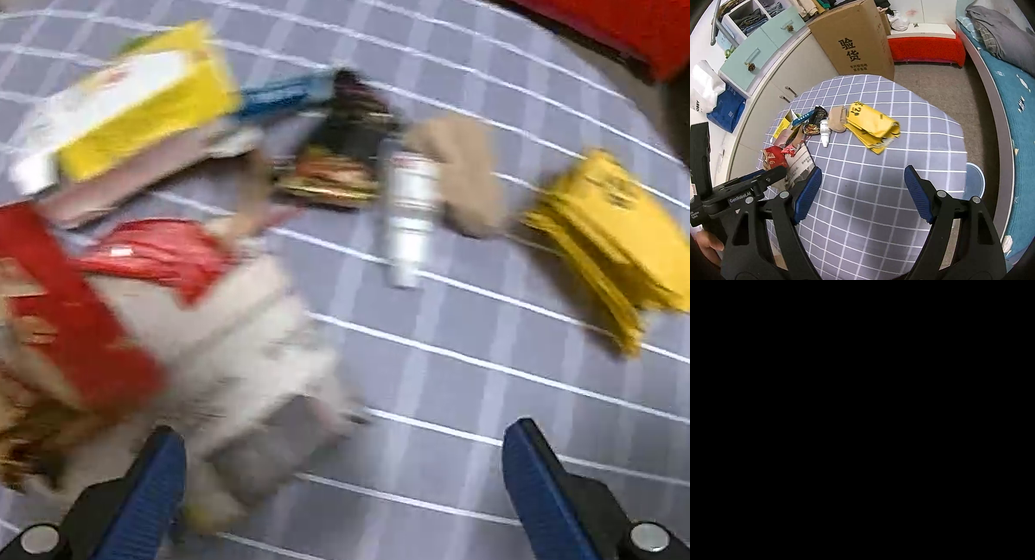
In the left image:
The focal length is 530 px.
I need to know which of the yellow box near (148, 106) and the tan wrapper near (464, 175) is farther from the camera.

The tan wrapper

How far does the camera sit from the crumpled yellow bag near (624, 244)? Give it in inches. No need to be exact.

8 inches

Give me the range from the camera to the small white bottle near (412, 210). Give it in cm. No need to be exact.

23 centimetres

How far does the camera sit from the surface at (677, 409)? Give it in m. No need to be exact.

0.24 metres

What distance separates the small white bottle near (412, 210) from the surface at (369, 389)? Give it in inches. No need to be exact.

3 inches

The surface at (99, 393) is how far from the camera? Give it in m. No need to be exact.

0.16 metres

